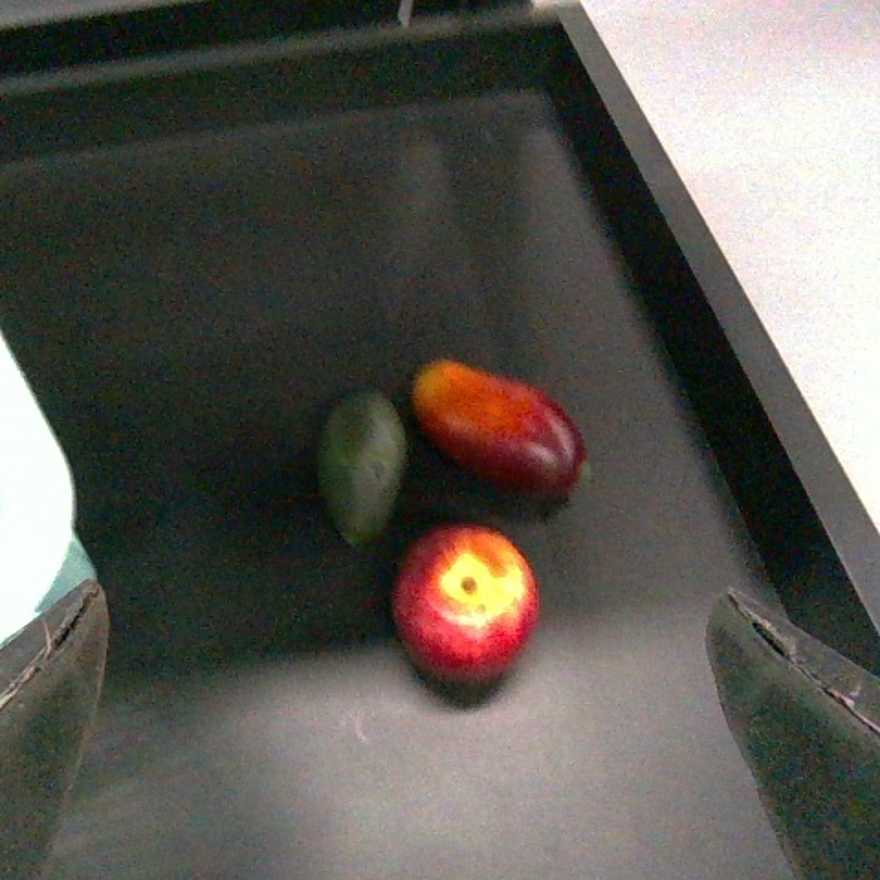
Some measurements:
How far should the end effector advance along its axis to be level with the dark green mango at pixel (360, 462)? I need it in centimetres. Tell me briefly.
Roughly 30.1 centimetres ahead of the tips.

Tell me whether the long red-orange mango at pixel (501, 424) is left or right of the end effector. Tell me briefly.
Right.

In gripper-forward terms, how far away is the long red-orange mango at pixel (501, 424) from the tips? I need it in centimetres. Tell me briefly.
Approximately 31.8 centimetres.

